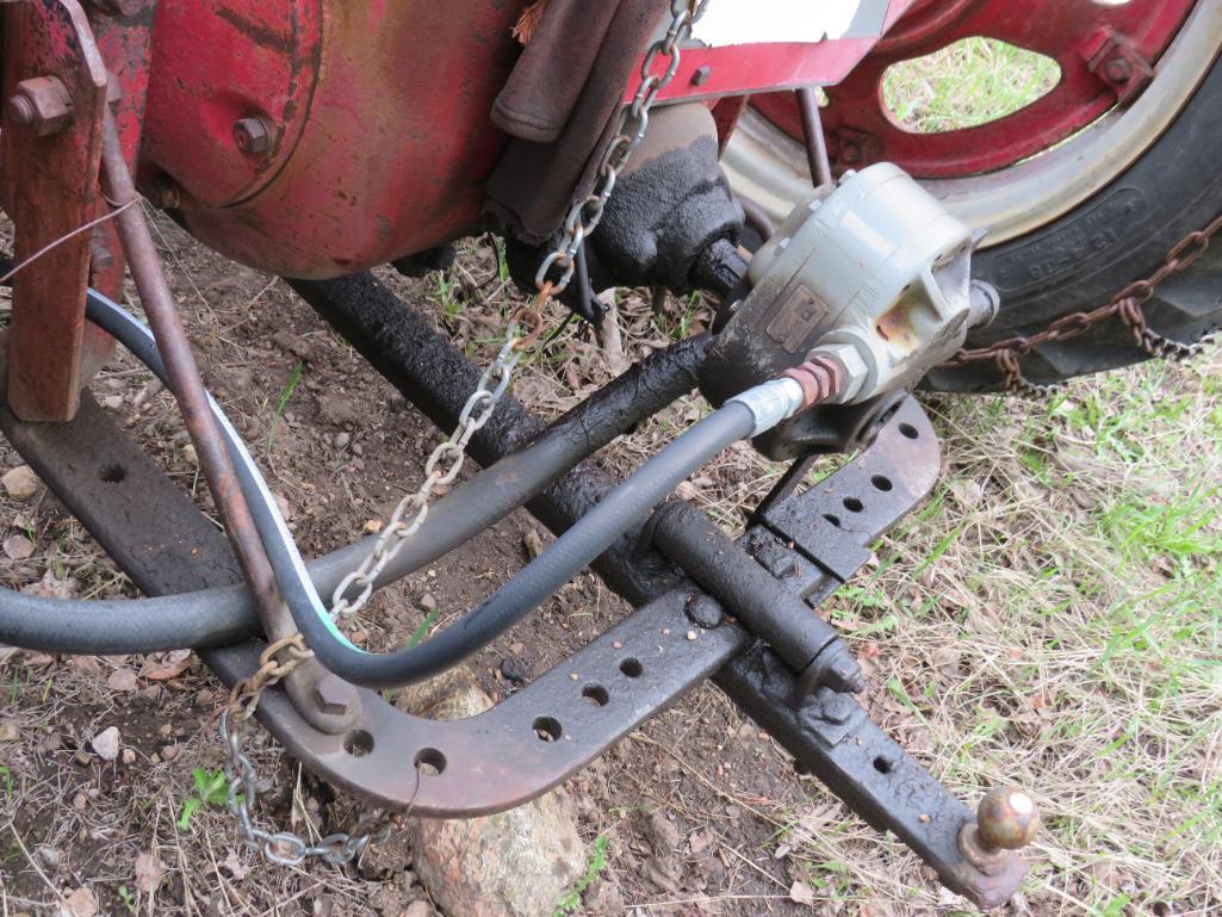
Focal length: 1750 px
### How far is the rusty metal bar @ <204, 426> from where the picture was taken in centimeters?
113.6

